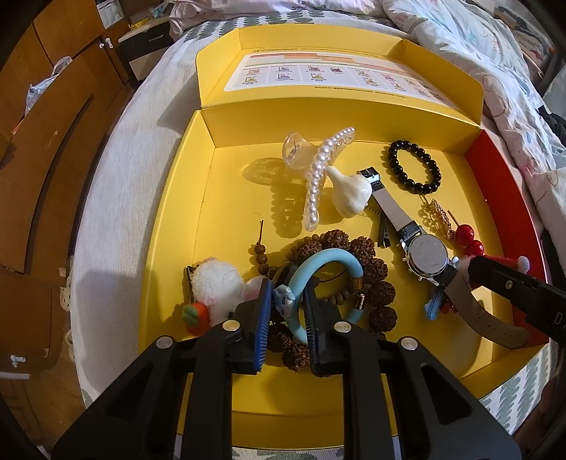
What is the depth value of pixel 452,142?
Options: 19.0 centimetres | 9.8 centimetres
19.0 centimetres
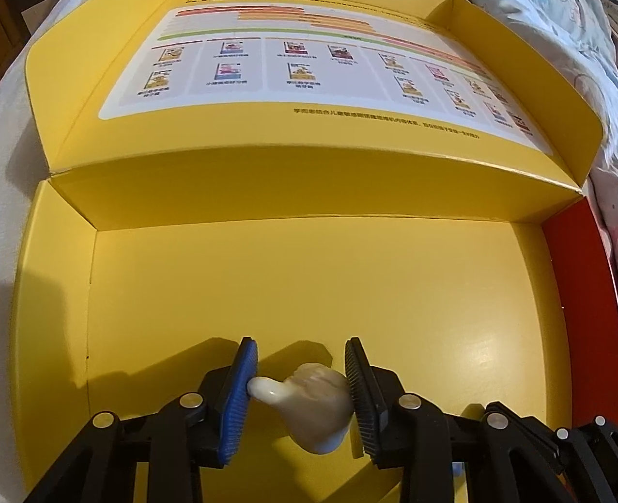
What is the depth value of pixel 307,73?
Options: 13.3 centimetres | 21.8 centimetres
13.3 centimetres
